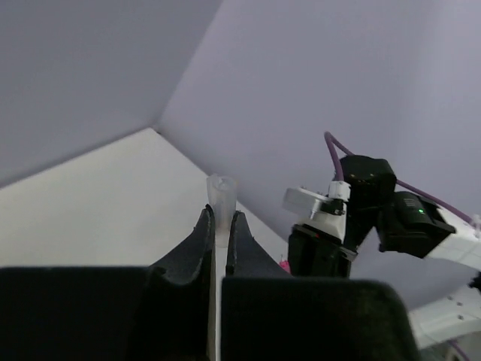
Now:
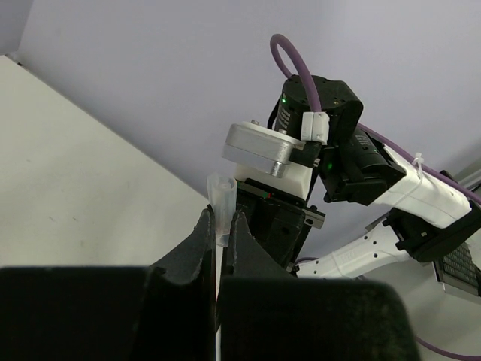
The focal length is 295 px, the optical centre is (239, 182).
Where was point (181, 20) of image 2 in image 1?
[277, 100]
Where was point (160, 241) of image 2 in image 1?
hidden
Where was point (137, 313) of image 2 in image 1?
on the gripper
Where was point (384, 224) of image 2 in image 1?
[470, 286]
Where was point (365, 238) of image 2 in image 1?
[450, 298]
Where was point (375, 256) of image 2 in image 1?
[460, 318]
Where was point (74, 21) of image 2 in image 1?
[196, 103]
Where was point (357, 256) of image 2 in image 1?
[442, 317]
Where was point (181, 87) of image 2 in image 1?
[273, 151]
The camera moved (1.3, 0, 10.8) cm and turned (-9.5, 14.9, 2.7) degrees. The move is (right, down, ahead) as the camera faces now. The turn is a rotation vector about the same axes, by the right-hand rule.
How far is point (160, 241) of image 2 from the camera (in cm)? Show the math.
In image 1: hidden, so can't triangulate
Estimated depth ≈ 59.7 cm
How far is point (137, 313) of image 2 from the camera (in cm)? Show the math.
In image 1: it moves with the camera, so can't triangulate
Estimated depth ≈ 3.3 cm
